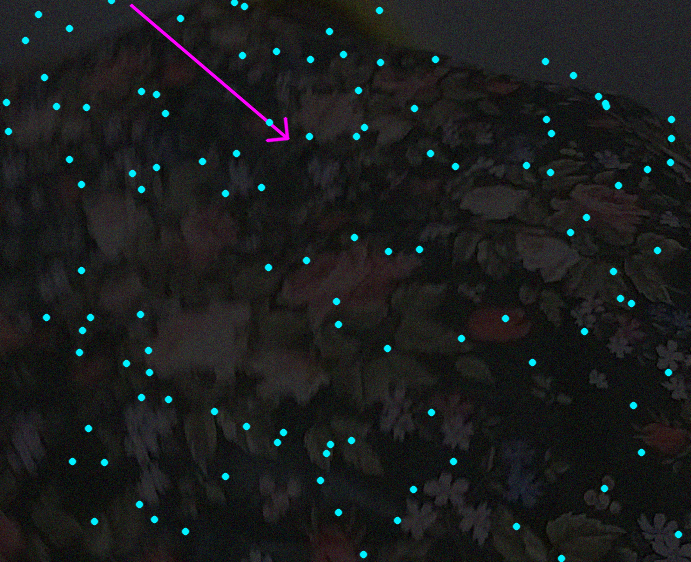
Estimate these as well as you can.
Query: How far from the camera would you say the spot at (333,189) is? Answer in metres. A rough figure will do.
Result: 0.46 m
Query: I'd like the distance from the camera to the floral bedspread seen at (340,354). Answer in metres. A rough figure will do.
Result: 0.27 m
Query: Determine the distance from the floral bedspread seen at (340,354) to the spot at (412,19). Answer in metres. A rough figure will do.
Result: 1.11 m
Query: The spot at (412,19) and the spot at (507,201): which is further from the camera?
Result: The spot at (412,19)
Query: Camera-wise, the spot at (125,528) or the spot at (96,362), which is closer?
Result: The spot at (125,528)
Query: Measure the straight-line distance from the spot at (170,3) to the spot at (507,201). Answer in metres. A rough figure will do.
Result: 1.13 m
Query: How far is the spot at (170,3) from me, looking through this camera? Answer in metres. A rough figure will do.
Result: 1.27 m
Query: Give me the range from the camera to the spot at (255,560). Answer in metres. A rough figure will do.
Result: 0.20 m
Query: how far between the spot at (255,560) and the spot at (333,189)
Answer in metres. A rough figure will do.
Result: 0.30 m
